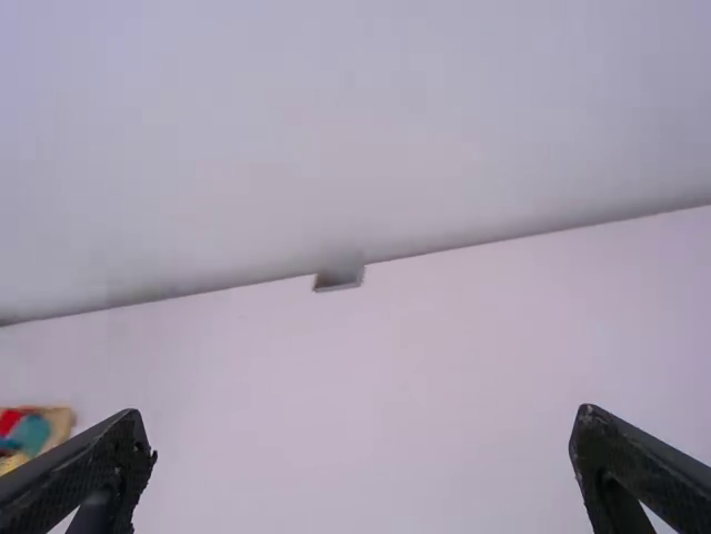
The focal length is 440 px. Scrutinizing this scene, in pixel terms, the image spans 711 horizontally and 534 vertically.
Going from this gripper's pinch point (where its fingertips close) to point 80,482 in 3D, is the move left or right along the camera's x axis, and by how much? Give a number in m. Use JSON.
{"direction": "left", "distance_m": 0.048}

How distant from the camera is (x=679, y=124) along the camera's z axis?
365mm

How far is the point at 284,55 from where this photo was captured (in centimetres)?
37.3

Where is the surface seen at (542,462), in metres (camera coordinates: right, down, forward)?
(0.135, 0.138, 0.315)

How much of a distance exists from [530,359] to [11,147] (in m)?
0.60

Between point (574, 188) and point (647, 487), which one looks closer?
point (647, 487)

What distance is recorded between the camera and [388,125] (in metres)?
0.41

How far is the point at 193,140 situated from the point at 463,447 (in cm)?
39.2

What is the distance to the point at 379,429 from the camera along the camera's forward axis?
38.2 cm

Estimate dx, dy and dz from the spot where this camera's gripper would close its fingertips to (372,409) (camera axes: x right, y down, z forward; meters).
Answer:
(0.014, 0.090, 0.302)

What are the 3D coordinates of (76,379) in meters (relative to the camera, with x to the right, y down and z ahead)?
(-0.398, 0.152, 0.611)

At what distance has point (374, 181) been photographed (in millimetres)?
459

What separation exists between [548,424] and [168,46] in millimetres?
447

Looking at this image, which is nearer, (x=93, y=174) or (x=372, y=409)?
(x=372, y=409)

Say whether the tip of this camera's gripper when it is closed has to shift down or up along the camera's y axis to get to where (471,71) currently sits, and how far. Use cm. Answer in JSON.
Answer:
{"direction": "up", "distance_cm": 20.1}

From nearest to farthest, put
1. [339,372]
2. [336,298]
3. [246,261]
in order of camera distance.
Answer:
[339,372] → [336,298] → [246,261]

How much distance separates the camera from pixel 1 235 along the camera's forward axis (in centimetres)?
62.8

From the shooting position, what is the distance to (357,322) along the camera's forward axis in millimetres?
468

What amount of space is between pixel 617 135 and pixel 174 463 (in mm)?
531

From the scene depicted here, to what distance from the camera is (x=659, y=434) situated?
0.973ft

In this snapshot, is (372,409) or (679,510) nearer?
(679,510)

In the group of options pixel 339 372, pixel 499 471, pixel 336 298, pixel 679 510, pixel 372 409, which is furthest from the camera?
pixel 336 298

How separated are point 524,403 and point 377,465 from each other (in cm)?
13.1

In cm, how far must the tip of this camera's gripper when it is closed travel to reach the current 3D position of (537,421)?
28.7

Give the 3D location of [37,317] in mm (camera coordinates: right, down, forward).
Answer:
(-596, 85, 804)

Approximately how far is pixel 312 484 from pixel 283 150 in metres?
0.32

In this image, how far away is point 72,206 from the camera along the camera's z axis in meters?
0.56
